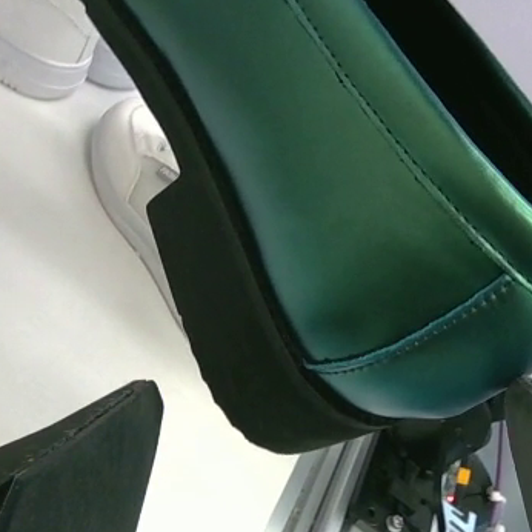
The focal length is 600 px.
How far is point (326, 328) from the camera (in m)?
0.15
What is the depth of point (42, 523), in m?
0.09
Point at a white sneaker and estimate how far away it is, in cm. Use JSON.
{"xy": [16, 17], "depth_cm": 43.1}
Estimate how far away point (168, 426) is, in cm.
39.0
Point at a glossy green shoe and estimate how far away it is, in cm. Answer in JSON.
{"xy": [385, 243], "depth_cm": 13.1}
